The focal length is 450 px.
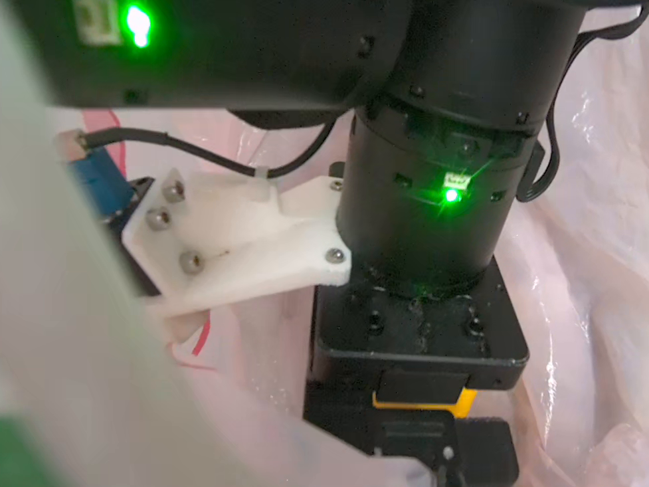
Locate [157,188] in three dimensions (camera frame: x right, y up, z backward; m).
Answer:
(-0.046, 0.015, -0.148)

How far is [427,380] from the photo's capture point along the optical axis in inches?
4.86

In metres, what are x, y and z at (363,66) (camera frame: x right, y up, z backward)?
(0.009, 0.034, -0.093)

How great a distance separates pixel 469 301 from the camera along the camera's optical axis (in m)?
0.13

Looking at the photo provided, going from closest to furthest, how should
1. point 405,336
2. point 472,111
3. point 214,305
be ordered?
point 472,111 < point 405,336 < point 214,305

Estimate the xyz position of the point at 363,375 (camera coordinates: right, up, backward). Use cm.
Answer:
(1.2, -3.4, -12.5)

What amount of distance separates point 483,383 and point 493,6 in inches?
3.65

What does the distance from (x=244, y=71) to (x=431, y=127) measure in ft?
0.14

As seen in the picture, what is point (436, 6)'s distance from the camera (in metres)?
0.09

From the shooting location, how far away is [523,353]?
0.12 m

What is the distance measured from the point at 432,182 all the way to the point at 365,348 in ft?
0.15

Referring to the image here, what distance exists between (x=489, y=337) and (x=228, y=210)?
0.290 ft

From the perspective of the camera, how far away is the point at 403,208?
0.12m

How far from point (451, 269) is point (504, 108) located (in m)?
0.05

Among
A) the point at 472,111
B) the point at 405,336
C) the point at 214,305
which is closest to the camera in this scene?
the point at 472,111

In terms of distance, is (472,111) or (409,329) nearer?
(472,111)

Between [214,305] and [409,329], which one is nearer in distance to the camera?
[409,329]

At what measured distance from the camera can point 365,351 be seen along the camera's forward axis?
120 millimetres

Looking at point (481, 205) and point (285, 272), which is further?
point (285, 272)

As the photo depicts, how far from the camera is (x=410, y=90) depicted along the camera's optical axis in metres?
0.10

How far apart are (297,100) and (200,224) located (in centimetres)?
6.4

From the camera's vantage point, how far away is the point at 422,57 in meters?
0.10

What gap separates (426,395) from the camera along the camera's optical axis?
0.419ft
